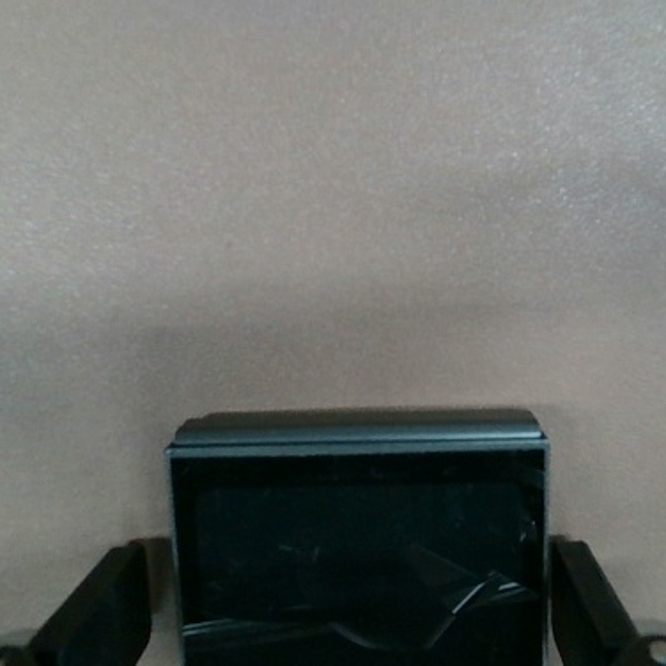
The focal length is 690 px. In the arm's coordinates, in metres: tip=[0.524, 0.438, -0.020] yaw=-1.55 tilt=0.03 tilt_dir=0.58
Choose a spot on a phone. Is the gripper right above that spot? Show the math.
Phone: at (362, 562)
Spot straight below the gripper: (350, 556)
Offset right in the picture ≈ 0.004 m
Offset up in the picture ≈ 0.014 m
Picture right, in the arm's axes = (cos(yaw), sin(yaw)) = (cos(-1.55), sin(-1.55)) = (0.021, -1.000)
Picture up, in the arm's axes = (-sin(yaw), cos(yaw)) = (1.000, 0.021)
Move = offset right × picture right + offset up × picture up = 0.004 × (0.021, -1.000) + 0.014 × (1.000, 0.021) = (0.014, -0.004) m
New position = tip + move = (0.524, 0.438) + (0.014, -0.004) = (0.538, 0.434) m
Distance to move = √(0.014² + (-0.004)²) = 0.015 m
Lined up (within 0.02 m)? 0.015 < 0.02, so yes
